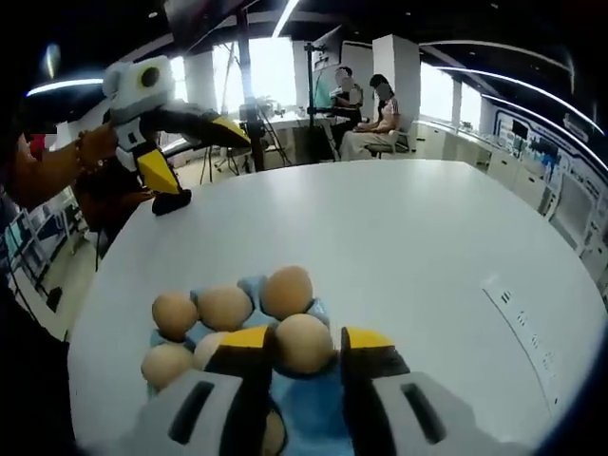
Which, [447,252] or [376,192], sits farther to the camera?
[376,192]

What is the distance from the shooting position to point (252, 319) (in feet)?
0.432

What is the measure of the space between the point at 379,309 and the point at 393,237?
0.381 ft

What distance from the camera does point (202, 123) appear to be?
0.522ft

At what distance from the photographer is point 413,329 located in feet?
0.493

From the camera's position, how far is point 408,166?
50.1cm

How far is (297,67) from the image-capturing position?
3105 millimetres

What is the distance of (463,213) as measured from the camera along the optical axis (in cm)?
30.3

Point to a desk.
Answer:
(331,111)

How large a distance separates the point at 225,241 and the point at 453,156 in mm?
3255

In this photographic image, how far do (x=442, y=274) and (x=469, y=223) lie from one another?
16.9 centimetres

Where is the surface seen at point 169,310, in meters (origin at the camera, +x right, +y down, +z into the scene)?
(-0.107, 0.059, 0.120)

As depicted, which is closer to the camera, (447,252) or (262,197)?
(447,252)

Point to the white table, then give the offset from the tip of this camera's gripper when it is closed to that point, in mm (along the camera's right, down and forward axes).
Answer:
[408,238], offset (129, -48, 124)

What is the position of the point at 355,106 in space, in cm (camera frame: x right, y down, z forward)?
(53.5, -139.0, 181.9)

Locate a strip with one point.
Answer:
(518,313)

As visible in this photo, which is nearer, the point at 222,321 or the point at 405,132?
the point at 222,321

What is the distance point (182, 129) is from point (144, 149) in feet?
0.198

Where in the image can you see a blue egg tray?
[253, 283]

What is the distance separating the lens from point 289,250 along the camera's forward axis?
244 mm

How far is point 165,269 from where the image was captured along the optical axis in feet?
0.714
